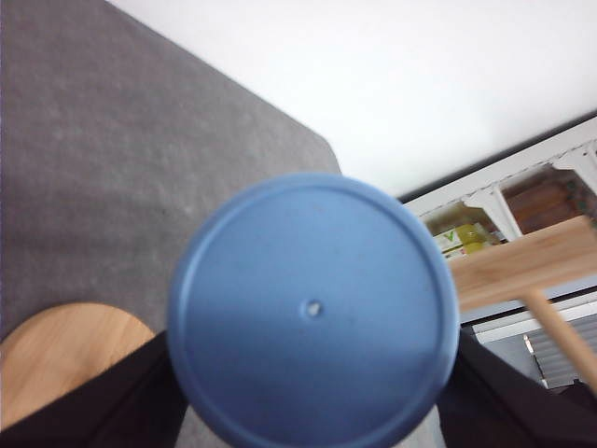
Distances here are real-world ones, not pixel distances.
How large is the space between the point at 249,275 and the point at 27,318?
0.30 meters

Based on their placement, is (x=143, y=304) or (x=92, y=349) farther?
(x=143, y=304)

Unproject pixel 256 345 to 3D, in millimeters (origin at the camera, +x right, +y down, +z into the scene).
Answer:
(-11, 24, 84)

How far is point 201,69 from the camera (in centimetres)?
67.2

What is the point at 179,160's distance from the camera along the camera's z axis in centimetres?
53.5

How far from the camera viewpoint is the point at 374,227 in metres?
0.09

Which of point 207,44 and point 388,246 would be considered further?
point 207,44

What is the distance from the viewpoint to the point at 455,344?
8.6 cm

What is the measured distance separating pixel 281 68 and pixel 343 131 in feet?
0.99

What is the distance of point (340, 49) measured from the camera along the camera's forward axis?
75.9cm

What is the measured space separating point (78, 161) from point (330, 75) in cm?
53.8

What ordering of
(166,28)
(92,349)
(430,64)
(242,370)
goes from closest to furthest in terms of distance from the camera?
(242,370)
(92,349)
(166,28)
(430,64)

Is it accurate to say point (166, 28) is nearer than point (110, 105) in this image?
No

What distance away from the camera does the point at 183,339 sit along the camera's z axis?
84 millimetres

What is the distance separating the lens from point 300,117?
3.024 ft

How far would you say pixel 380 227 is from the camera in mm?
91

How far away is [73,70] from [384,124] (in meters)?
0.75

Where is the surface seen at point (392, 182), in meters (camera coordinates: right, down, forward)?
(0.274, -0.137, 1.420)

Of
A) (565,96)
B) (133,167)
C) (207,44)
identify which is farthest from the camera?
(565,96)

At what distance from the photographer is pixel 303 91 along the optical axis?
0.84 metres

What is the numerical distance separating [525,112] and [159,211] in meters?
1.11

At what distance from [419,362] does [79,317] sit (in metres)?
0.32

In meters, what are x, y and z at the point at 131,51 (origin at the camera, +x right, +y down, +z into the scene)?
(-0.227, -0.217, 0.540)
